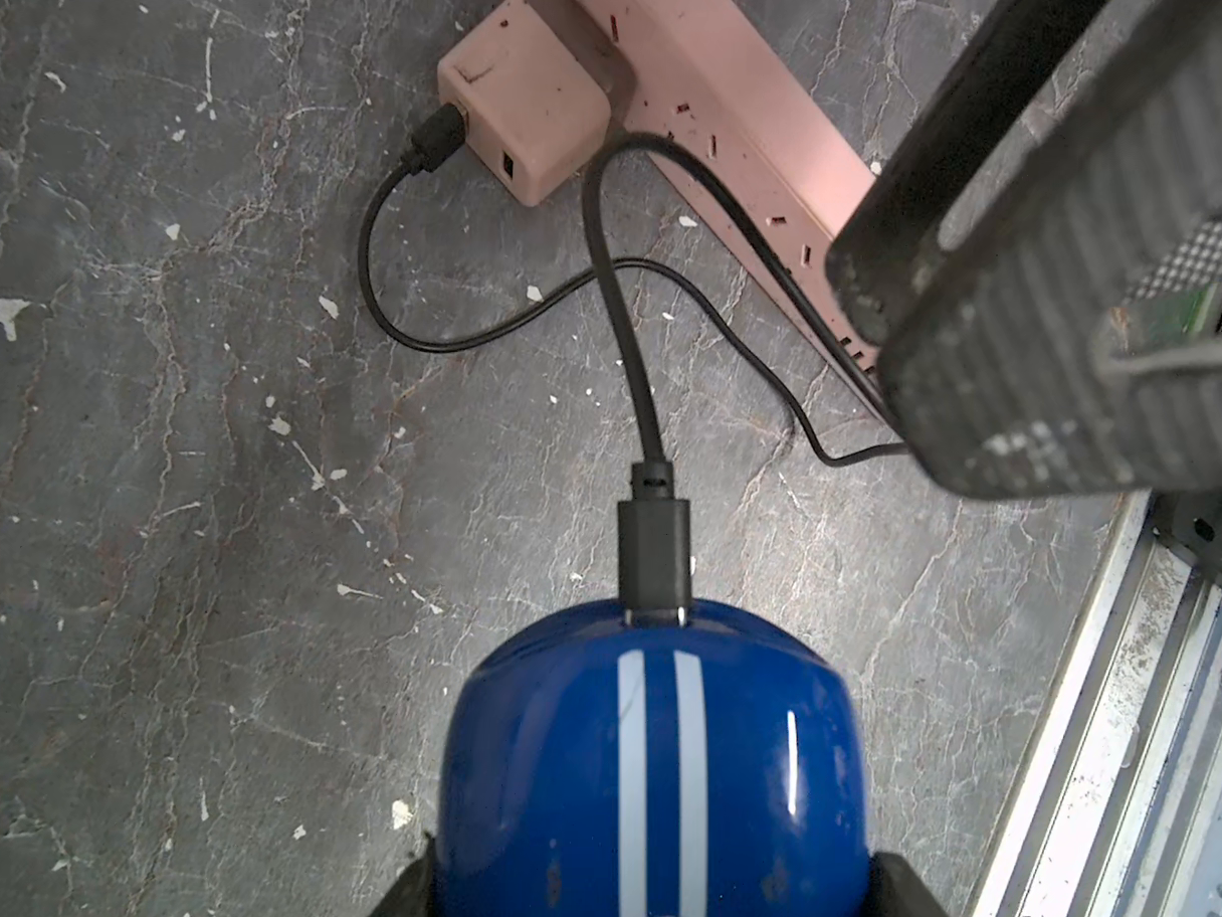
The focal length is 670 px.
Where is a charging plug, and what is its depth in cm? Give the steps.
Position in the image: (514, 77)
Edges: (470, 146), (574, 57)
Span in the image = sqrt((574 - 470)^2 + (146 - 57)^2) = 137 px
Actual span: about 3.8 cm
Distance = focal length * actual span / span in the image = 670 * 3.8 / 137 = 18.6 cm
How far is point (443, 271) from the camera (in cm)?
20.9
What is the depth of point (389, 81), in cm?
20.8
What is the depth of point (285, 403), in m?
0.197
